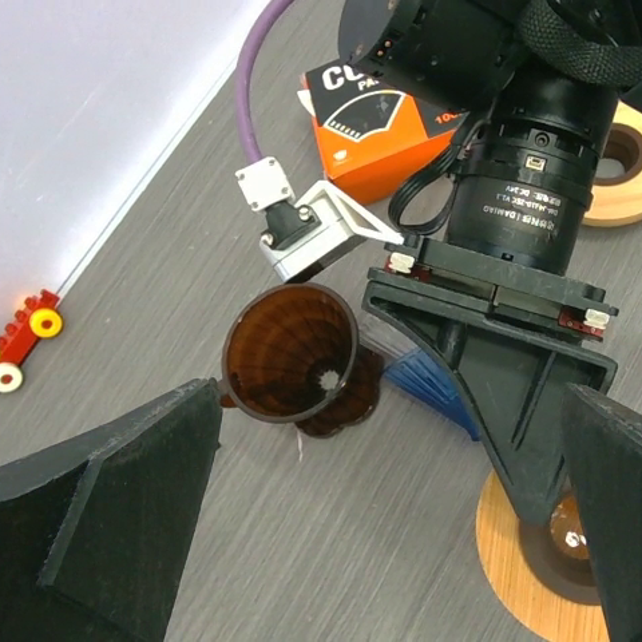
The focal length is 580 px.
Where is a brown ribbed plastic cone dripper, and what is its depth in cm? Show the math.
Pixel: (300, 371)
Endpoints: (230, 334), (379, 380)
Size in pixels = sqrt((379 - 230)**2 + (380 - 334)**2) = 156 px
True size ~ 12.1 cm
Distance from the camera = focal length * true size / size in pixels = 580 * 12.1 / 156 = 45.0 cm
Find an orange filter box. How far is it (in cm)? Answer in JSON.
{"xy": [383, 133], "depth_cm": 49.6}
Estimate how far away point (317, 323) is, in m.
0.45
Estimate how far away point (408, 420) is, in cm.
45.6
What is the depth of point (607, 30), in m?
0.20
